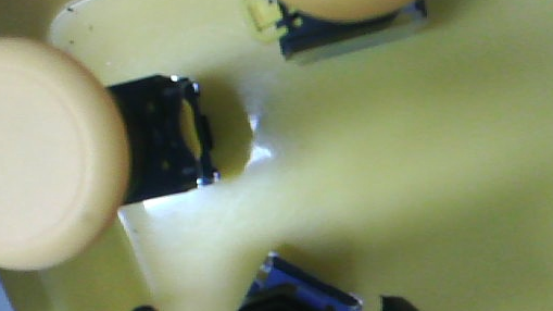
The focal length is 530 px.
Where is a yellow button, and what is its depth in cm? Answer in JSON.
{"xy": [25, 160], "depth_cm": 8.7}
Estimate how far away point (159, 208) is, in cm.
16.7
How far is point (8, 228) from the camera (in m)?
0.089
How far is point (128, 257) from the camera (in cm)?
16.8
